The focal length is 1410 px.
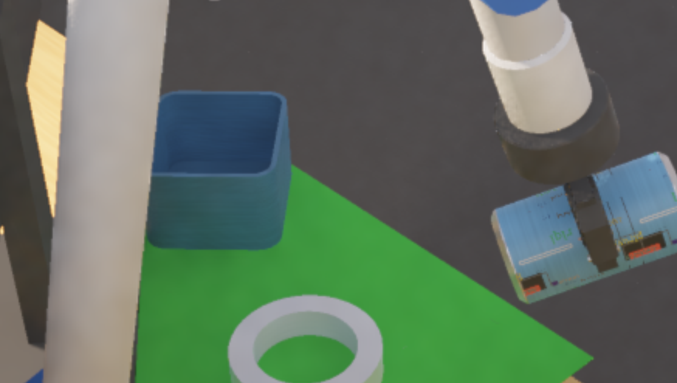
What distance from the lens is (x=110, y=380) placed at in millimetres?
761

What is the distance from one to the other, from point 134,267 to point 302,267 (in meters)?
0.40

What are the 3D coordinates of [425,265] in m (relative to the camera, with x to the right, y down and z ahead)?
(0.069, 0.059, 1.123)

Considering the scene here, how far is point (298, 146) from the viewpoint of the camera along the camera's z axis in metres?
2.47

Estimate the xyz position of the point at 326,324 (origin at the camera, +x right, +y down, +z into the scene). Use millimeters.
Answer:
(-9, 99, 1055)

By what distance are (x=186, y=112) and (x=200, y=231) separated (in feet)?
0.41

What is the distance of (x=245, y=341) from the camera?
40.43 inches

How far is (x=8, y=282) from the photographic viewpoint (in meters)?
1.11

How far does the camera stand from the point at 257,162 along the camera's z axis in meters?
1.24

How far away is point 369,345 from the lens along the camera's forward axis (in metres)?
1.02

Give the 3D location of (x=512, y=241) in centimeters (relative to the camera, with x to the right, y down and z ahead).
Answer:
(11.2, 3.2, 90.8)

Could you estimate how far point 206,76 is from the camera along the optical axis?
8.732 ft

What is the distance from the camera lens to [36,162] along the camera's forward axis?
999mm

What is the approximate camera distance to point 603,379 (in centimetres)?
199.3
